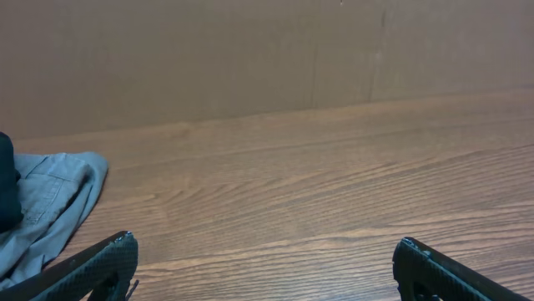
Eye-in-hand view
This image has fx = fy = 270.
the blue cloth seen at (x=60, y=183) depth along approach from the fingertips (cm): 21.6
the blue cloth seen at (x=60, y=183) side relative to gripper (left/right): left
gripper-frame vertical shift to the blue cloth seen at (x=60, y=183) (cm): 11.4 down
